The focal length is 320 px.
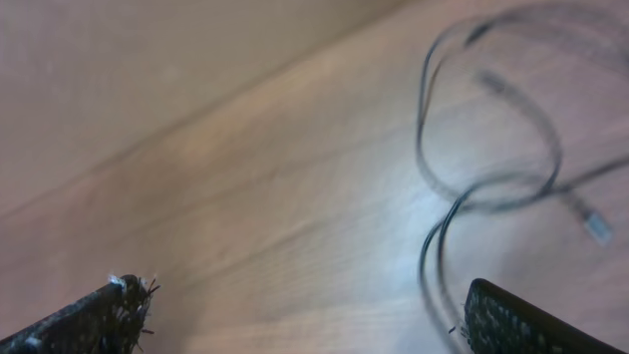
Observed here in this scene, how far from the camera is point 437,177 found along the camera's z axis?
400 millimetres

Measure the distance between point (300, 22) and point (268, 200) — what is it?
0.854 ft

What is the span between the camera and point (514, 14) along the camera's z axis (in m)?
0.389

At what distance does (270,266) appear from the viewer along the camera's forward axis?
48.0 cm

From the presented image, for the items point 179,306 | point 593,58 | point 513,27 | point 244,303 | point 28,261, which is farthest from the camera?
point 28,261

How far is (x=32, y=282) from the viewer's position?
74.2cm

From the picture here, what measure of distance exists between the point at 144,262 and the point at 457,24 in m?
0.640

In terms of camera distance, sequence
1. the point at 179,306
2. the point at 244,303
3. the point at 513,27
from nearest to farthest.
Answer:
the point at 513,27 < the point at 244,303 < the point at 179,306

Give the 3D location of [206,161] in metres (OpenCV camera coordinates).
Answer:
(-0.189, -0.028, 0.565)

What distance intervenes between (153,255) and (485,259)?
539 millimetres

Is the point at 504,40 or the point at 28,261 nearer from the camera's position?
the point at 504,40

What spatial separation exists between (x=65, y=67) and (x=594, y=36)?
0.639 metres

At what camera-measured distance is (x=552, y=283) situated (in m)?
0.336

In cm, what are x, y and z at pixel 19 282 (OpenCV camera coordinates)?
(-71.1, 25.5, 76.5)

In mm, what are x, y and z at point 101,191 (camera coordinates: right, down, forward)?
(-456, 32, 681)

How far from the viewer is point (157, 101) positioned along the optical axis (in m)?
0.535

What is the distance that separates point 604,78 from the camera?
1.126ft

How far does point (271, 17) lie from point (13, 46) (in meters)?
0.307

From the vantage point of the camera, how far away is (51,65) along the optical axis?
41.1 cm

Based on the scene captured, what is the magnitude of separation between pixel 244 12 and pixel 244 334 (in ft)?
1.476

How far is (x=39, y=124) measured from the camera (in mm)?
519

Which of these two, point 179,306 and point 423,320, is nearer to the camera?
point 423,320
